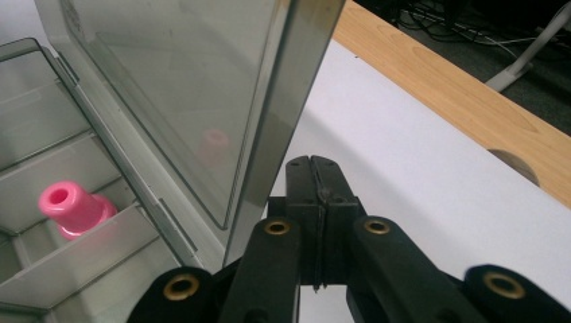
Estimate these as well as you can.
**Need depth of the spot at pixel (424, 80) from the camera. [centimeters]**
28.3

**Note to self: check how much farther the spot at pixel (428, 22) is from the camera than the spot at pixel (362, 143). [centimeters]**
135.1

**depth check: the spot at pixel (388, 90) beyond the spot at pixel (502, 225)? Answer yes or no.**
Yes

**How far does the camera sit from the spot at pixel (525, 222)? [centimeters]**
18.7

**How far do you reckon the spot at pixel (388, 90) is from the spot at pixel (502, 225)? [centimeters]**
12.7

